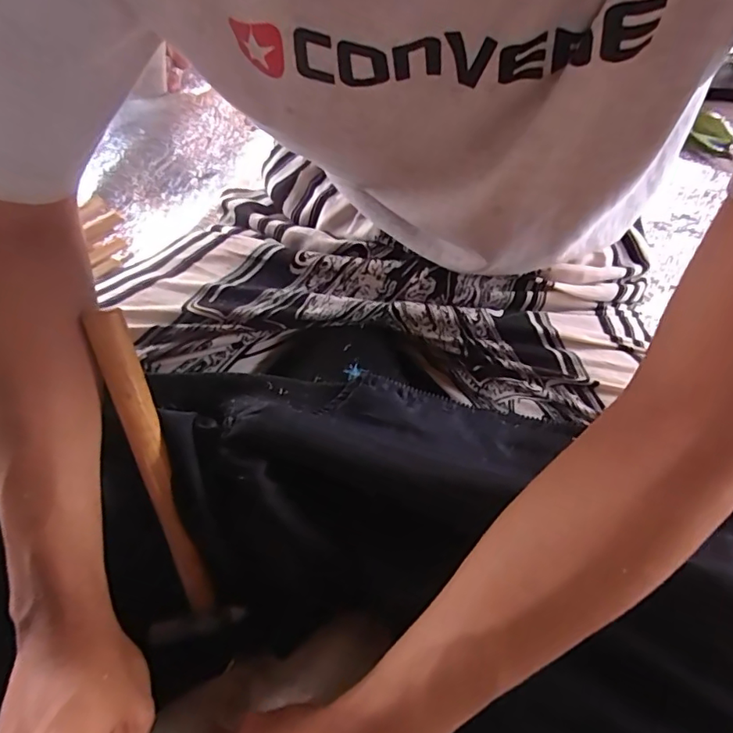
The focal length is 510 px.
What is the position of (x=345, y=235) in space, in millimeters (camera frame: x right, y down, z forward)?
(-17, -105, 414)

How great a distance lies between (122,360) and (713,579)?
14.88 inches

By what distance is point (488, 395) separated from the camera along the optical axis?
395 millimetres

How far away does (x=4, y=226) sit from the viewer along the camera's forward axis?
30.4cm

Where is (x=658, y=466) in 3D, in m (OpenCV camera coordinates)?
(0.137, 0.047, 0.241)

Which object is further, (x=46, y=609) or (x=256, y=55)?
(x=46, y=609)

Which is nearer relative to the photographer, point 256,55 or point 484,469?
point 256,55

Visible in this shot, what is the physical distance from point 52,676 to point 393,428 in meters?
0.251

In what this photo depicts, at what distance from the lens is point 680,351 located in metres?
0.239

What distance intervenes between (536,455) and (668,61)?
24.0cm

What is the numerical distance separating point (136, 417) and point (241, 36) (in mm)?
241

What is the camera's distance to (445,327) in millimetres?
401

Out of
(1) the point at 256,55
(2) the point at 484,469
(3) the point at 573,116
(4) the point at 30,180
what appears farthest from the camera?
(2) the point at 484,469

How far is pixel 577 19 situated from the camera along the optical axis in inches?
7.89

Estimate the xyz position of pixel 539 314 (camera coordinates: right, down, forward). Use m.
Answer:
(0.134, -0.040, 0.400)

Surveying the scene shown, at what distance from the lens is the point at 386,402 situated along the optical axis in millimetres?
387

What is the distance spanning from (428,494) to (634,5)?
0.932 ft

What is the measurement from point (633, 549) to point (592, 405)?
0.140 m

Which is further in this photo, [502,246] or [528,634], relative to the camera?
[502,246]

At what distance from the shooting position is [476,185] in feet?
0.940

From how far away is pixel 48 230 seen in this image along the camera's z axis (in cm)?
31.8

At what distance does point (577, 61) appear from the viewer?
203 millimetres

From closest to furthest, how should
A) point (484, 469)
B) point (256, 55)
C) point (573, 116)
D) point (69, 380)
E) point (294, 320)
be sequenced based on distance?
point (573, 116), point (256, 55), point (69, 380), point (484, 469), point (294, 320)
